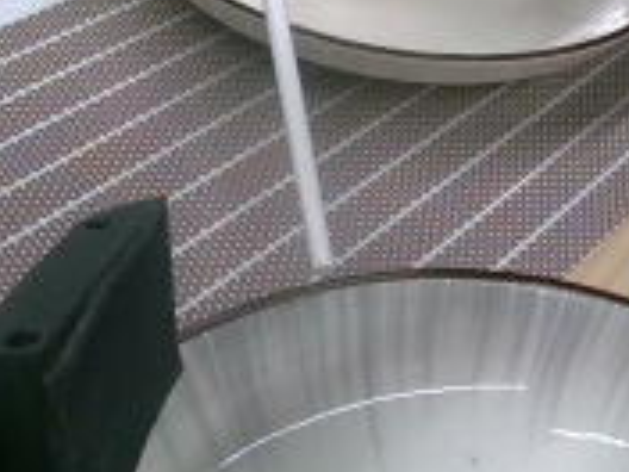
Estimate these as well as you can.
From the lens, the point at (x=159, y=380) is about 9.3 cm away.
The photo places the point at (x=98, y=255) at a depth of 8.2 cm.
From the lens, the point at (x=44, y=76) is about 20.5 cm away.
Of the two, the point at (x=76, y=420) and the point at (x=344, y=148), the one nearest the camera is the point at (x=76, y=420).
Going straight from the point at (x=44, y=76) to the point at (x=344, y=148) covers 8.1 cm.
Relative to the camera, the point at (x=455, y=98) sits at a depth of 21.6 cm.
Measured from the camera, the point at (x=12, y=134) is 19.4 cm away.
